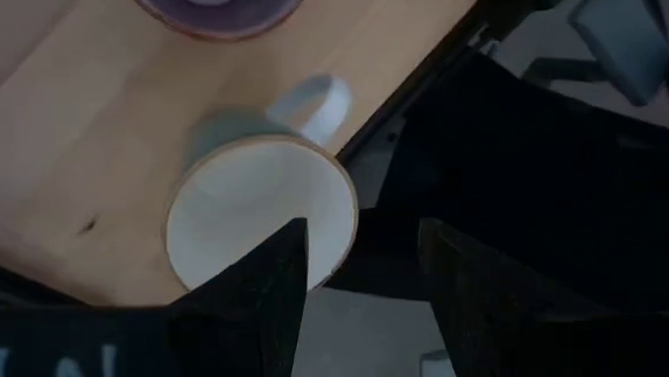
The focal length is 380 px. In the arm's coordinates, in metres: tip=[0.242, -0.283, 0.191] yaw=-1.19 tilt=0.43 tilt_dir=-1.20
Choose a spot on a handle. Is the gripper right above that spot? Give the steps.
Handle: pixel (322, 85)
Where the gripper would land: (281, 155)
Offset right in the picture ≈ 0.067 m
Offset up in the picture ≈ 0.016 m
Picture right, in the arm's axes = (cos(yaw), sin(yaw)) = (cos(-1.19), sin(-1.19)) = (0.372, -0.928)
Picture up, in the arm's axes = (-sin(yaw), cos(yaw)) = (0.928, 0.372)
Move = offset right × picture right + offset up × picture up = 0.067 × (0.372, -0.928) + 0.016 × (0.928, 0.372) = (0.040, -0.056) m
Goal = tip + move = (0.242, -0.283) + (0.040, -0.056) = (0.282, -0.339) m
Length of the move = √(0.040² + (-0.056)²) = 0.069 m
Lined up (within 0.02 m)? 0.069 ≥ 0.02, so no
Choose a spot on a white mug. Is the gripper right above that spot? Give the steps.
White mug: pixel (262, 179)
Where the gripper would land: (281, 155)
Offset right in the picture ≈ -0.010 m
Offset up in the picture ≈ -0.011 m
Picture right, in the arm's axes = (cos(yaw), sin(yaw)) = (cos(-1.19), sin(-1.19)) = (0.372, -0.928)
Picture up, in the arm's axes = (-sin(yaw), cos(yaw)) = (0.928, 0.372)
Move = offset right × picture right + offset up × picture up = -0.010 × (0.372, -0.928) + (-0.011) × (0.928, 0.372) = (-0.014, 0.005) m
Goal = tip + move = (0.242, -0.283) + (-0.014, 0.005) = (0.228, -0.278) m
Length of the move = √((-0.014)² + 0.005²) = 0.015 m
Lined up (within 0.02 m)? 0.015 < 0.02, so yes
